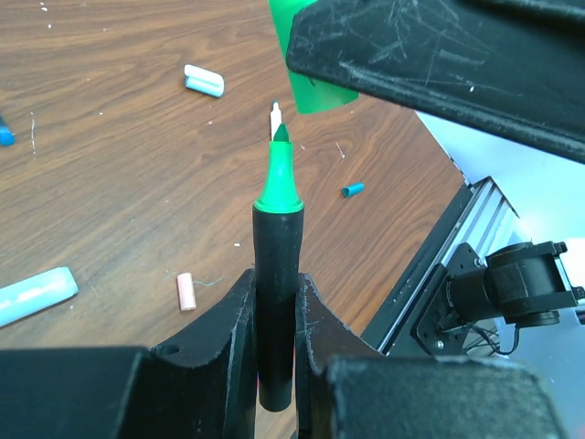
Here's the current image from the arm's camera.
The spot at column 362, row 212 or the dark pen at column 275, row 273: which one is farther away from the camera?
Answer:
The spot at column 362, row 212.
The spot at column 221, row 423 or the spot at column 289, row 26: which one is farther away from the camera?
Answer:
The spot at column 289, row 26.
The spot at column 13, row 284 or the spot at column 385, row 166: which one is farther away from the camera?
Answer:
The spot at column 385, row 166.
